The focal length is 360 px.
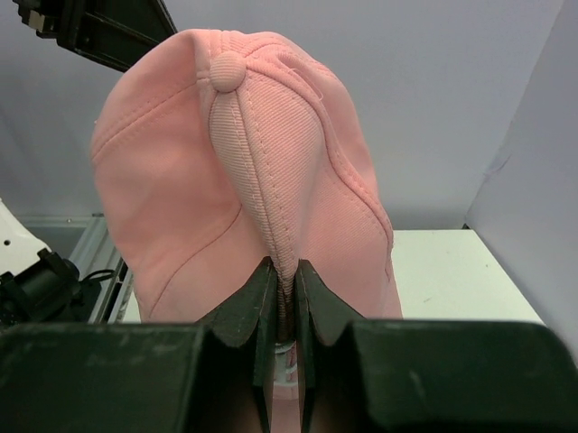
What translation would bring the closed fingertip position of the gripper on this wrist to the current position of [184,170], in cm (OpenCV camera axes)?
(-4.4, -3.9, 1.3)

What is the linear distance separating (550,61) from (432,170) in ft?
0.865

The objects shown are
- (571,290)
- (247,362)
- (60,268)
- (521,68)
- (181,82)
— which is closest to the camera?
(247,362)

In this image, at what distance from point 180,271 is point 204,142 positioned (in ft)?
0.207

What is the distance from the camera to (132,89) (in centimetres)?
14.9

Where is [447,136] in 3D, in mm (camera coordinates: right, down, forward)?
(315, -155, 695)

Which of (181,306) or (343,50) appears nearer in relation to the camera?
(181,306)

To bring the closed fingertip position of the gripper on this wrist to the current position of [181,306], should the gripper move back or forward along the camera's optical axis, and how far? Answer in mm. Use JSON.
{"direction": "forward", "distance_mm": 23}

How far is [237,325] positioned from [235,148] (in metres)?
0.067

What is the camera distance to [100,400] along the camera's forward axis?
2.9cm

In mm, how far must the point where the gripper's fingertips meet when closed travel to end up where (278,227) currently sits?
30

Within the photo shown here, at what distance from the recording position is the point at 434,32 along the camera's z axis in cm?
57.7

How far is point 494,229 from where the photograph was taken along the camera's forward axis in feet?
2.391

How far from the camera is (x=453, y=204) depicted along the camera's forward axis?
80.3cm

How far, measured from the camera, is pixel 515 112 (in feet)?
2.208

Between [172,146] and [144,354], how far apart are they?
0.140 m

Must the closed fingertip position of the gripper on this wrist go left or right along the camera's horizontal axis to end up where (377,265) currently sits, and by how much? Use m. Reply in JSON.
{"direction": "right", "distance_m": 0.044}

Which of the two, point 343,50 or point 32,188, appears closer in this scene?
point 343,50

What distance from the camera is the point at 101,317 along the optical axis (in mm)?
556

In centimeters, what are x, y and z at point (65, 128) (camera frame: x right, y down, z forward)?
(-39.0, -15.3, 62.0)

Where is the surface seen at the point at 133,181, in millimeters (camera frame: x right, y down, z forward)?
(-72, -16, 166)

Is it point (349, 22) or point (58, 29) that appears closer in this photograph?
point (58, 29)

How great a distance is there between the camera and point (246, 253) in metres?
0.154

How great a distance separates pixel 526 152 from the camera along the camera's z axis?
64.4 centimetres

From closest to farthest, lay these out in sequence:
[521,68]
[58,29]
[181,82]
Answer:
[181,82] → [58,29] → [521,68]

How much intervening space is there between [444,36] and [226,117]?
1.960 ft

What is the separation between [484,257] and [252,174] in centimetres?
73.5
